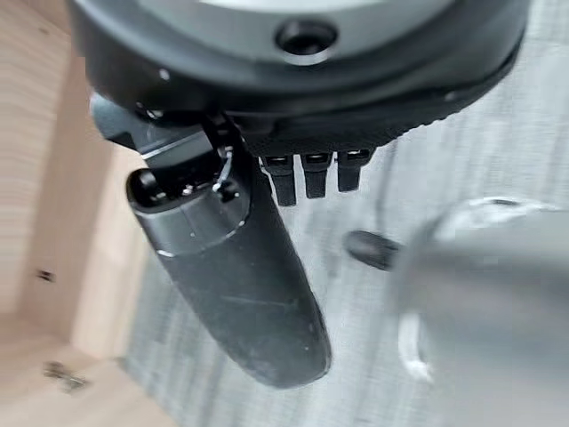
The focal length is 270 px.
Estimate how far from the lens pixel column 304, row 366 is. roughly 86 mm
I'd like the distance from the camera to pixel column 290, row 168. roughly 117 mm
What depth would a depth sensor at the camera report for pixel column 378, row 158? roughly 572 mm
What distance separates pixel column 52, row 116 from the camera? roughly 646 mm
How much distance separates the camera from pixel column 236, row 294? roughly 69 mm
How far from the camera would you say pixel column 274, row 310 is? roughly 74 mm
